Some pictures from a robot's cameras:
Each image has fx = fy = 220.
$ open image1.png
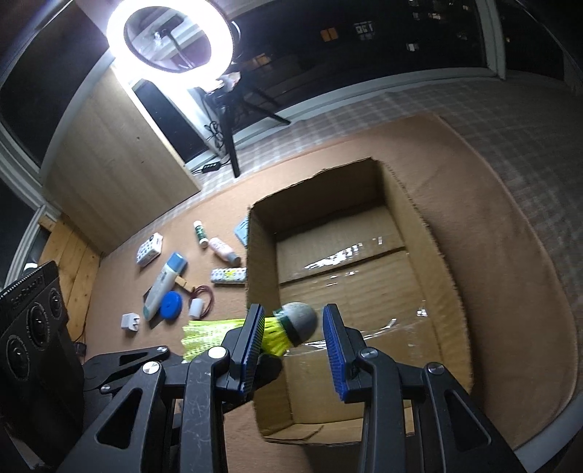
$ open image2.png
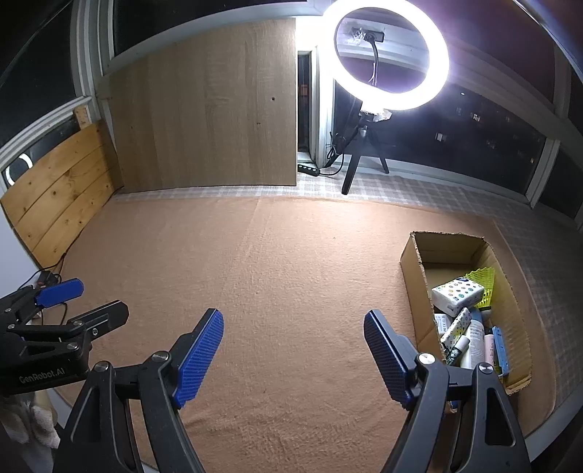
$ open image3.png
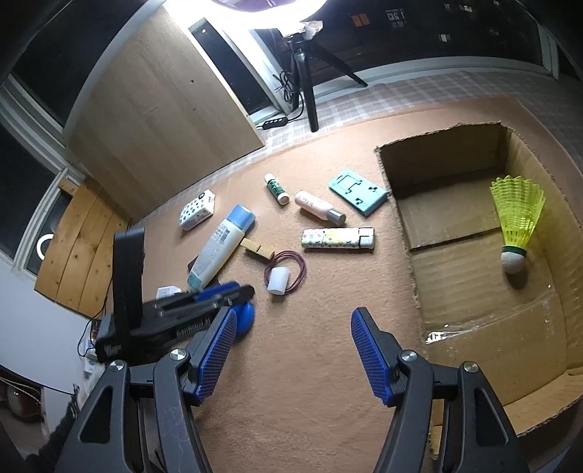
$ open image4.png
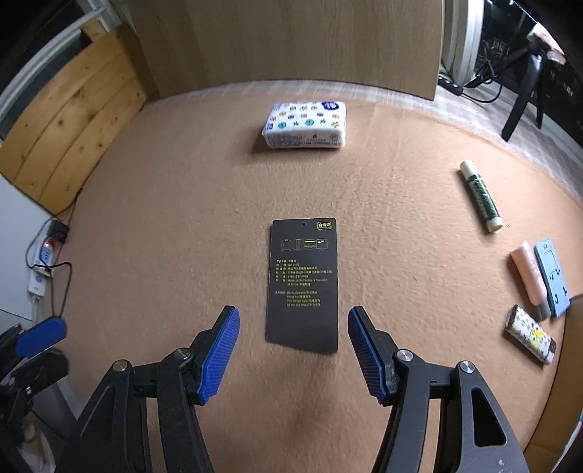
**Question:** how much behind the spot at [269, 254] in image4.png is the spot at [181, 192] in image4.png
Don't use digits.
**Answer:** Two inches

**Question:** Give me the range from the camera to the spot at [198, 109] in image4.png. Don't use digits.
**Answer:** Eleven inches

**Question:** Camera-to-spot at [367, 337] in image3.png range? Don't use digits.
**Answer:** Four inches

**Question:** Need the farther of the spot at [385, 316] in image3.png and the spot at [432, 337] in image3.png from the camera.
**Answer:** The spot at [385, 316] in image3.png

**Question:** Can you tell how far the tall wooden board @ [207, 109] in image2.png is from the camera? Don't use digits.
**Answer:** Sixteen inches

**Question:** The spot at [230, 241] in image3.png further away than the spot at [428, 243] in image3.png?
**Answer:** Yep

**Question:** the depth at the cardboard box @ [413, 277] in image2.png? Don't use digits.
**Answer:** Eleven inches

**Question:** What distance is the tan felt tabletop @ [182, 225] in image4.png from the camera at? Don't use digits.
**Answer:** Eight inches

